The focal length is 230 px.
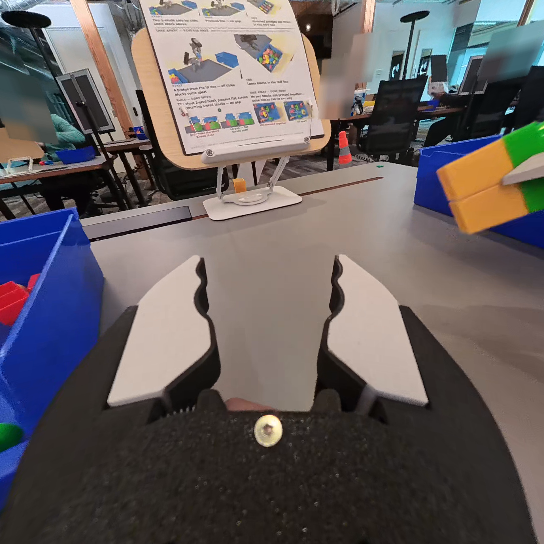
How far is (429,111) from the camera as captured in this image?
268.0cm

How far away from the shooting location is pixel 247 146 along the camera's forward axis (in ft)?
1.348

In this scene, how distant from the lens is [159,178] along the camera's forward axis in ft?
5.680

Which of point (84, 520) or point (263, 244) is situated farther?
point (263, 244)

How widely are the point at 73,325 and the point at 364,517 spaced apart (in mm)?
237

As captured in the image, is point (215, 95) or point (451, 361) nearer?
point (451, 361)

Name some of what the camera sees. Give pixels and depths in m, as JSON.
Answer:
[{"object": "curved wooden board", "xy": [152, 91], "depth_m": 0.383}, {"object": "blue bin", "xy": [55, 294], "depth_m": 0.174}, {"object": "small orange cube", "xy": [240, 185], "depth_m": 0.638}]

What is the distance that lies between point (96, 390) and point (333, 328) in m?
0.071

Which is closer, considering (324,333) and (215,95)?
(324,333)

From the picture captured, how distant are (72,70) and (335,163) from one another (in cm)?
511.1

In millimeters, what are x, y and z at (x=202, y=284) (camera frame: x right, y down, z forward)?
(-30, 6, 99)

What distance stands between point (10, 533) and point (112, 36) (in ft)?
21.673

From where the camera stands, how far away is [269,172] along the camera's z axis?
3981mm

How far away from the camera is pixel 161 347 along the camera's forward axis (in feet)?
0.236

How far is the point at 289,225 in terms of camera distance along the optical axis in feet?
1.451

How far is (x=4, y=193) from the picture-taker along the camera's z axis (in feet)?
6.002

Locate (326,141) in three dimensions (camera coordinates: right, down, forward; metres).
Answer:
(0.115, -0.274, 0.479)

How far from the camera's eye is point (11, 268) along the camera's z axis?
11.60 inches
